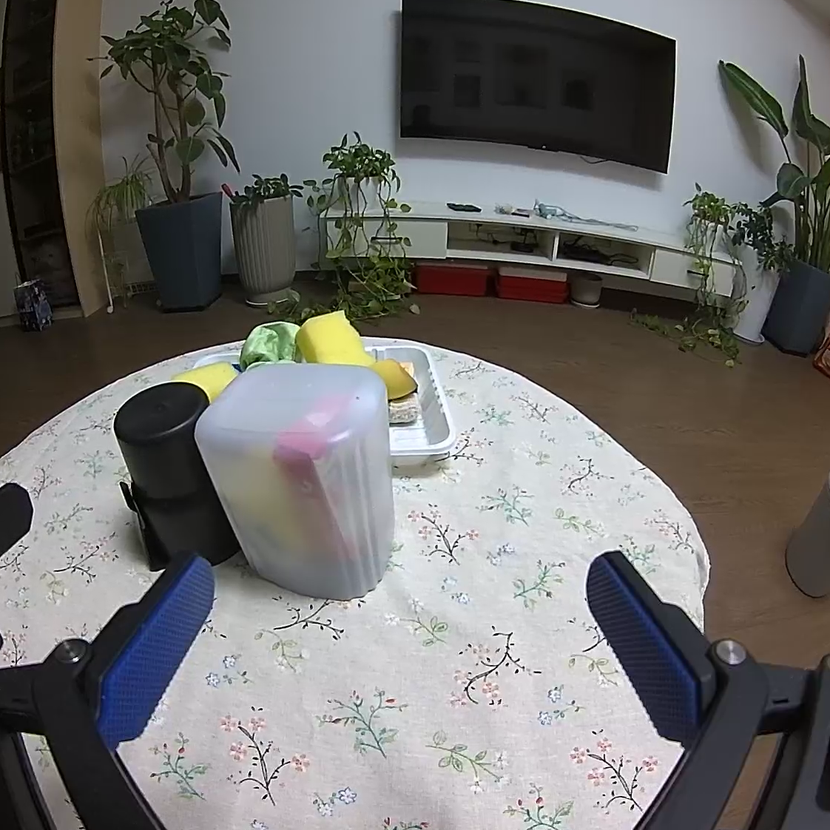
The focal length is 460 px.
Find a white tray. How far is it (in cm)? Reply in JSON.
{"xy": [416, 448], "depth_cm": 36.4}
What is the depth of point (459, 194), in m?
1.92
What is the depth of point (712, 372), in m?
1.55
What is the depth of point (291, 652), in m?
0.25
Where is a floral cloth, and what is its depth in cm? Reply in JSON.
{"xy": [456, 719], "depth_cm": 21.3}
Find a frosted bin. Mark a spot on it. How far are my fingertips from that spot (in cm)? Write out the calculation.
Where the fingertips would meet: at (402, 552), depth ≈ 12.9 cm
Frosted bin: at (292, 442), depth ≈ 22.3 cm
Ahead = object depth - fingertip depth = 22.3 - 12.9 = 9.4 cm
Right of the fingertips ≈ -5.4 cm
Down from the fingertips ≈ -2.9 cm
Straight-line distance = √(ahead² + right² + down²) = √(9.4² + (-5.4)² + (-2.9)²) = 11.2 cm
